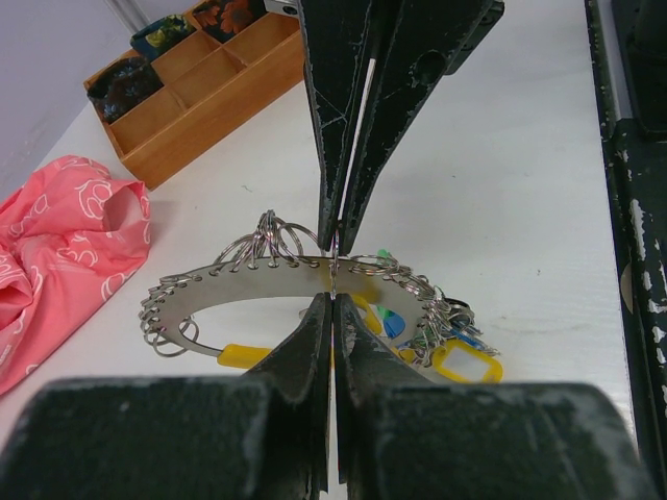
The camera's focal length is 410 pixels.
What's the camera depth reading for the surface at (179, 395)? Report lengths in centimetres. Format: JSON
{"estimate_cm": 3.3}
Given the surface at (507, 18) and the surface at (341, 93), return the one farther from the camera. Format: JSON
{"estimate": "surface at (507, 18)"}
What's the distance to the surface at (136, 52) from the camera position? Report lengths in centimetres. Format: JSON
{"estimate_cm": 55.8}
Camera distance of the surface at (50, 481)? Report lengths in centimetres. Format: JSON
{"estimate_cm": 2.9}
